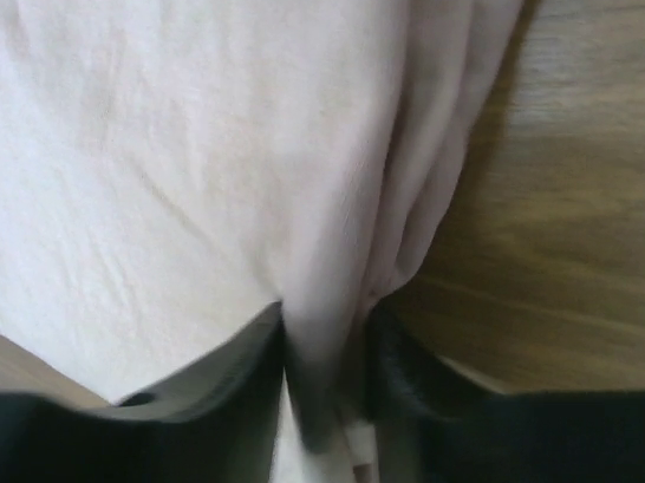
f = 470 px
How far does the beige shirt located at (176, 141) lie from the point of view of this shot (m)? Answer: I'd estimate 0.161 meters.
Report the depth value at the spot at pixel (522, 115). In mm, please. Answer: 106 millimeters.
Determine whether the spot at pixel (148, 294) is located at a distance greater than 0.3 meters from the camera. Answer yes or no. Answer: no
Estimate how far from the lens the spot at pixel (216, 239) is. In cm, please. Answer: It's 16.3 centimeters away.
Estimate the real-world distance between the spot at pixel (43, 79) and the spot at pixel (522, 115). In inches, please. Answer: Around 7.5 inches.
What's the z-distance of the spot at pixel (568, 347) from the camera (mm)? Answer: The spot at pixel (568, 347) sits about 118 millimeters away.
